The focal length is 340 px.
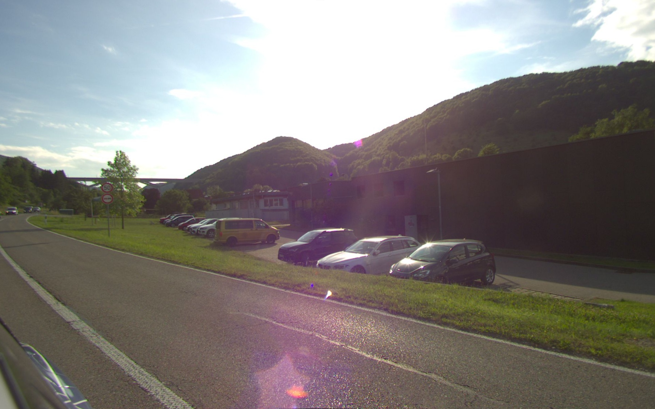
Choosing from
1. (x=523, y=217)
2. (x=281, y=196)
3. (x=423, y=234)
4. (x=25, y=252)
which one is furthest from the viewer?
(x=281, y=196)

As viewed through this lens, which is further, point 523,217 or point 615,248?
point 523,217

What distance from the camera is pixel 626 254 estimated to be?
51.4ft

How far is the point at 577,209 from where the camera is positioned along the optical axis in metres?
17.3

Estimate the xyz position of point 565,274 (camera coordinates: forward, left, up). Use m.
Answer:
(12.77, -9.10, -2.61)

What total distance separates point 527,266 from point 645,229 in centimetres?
566

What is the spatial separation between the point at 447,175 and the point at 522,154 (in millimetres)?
5212

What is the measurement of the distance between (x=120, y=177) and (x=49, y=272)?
30698mm

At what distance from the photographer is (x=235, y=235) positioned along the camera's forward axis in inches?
959

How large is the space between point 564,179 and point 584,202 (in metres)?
1.47

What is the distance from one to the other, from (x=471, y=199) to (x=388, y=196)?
25.8 feet

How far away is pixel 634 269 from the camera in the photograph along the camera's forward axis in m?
13.1

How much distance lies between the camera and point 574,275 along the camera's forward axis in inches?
494

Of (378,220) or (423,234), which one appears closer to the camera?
(423,234)

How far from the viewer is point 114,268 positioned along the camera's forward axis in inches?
347

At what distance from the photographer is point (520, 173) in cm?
1955

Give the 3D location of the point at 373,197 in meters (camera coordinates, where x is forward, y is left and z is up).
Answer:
(30.72, -4.62, 0.51)

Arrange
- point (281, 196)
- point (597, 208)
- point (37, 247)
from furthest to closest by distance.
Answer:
point (281, 196)
point (597, 208)
point (37, 247)

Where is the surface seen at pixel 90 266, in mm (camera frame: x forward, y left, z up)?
(9000, 6140, -1625)

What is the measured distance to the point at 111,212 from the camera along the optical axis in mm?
35806

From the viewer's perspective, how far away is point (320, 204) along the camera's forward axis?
115 feet

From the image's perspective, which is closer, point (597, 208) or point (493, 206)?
point (597, 208)

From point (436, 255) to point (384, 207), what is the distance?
1732 centimetres
